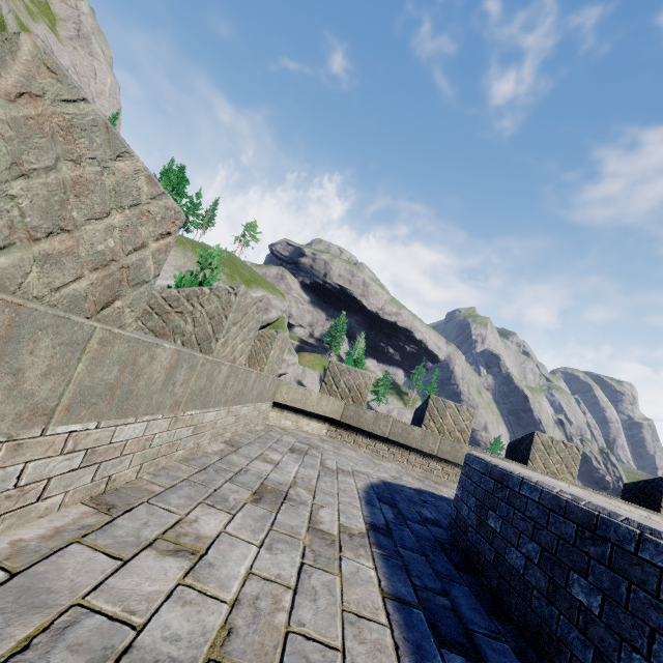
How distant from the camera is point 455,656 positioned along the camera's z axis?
1.84 meters

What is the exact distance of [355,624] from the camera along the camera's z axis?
1778 mm

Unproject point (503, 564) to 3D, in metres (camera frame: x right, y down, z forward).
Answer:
(1.41, 1.90, 2.71)

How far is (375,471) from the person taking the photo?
21.2 ft

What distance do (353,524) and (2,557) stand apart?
2.61 metres

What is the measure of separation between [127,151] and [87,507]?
6.88 feet

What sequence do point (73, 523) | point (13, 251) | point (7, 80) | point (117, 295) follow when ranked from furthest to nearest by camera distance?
point (117, 295) → point (73, 523) → point (13, 251) → point (7, 80)

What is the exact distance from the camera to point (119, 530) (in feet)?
6.13

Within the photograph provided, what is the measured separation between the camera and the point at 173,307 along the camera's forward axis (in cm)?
415

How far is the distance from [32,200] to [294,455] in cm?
473

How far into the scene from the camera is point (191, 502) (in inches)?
97.4

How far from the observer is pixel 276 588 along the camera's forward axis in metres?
1.88

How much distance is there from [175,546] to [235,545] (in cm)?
37

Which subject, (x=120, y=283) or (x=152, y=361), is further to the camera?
(x=152, y=361)

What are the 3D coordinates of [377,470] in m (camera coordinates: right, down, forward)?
(0.91, 2.76, 6.56)

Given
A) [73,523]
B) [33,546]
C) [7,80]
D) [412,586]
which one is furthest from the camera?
[412,586]

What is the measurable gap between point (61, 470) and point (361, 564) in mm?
2064

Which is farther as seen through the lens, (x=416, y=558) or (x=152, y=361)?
(x=416, y=558)

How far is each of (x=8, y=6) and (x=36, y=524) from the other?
253 feet

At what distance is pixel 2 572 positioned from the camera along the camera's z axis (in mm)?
1352

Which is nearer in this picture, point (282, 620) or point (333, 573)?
point (282, 620)

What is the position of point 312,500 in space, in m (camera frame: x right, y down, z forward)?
(-0.21, 1.83, 3.57)

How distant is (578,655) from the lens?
1851 mm
